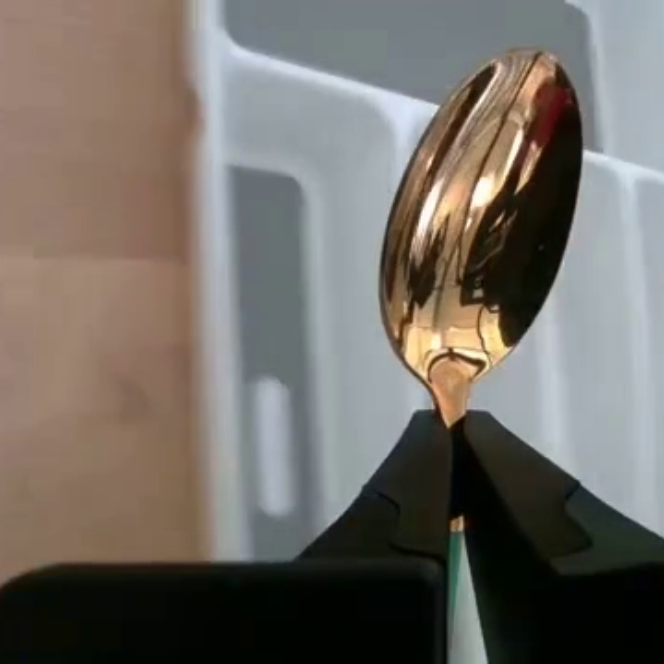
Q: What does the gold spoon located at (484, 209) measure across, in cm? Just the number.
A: 3.1
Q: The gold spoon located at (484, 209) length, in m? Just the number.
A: 0.058
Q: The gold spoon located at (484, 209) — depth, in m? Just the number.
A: 0.098
